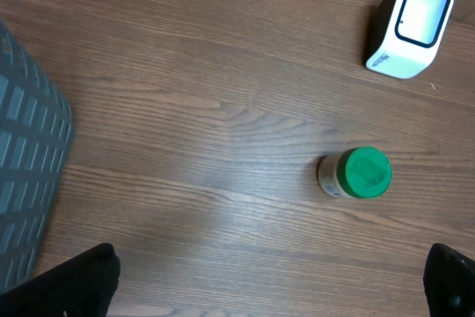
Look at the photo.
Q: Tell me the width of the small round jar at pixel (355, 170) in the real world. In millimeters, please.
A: 60mm, roughly.
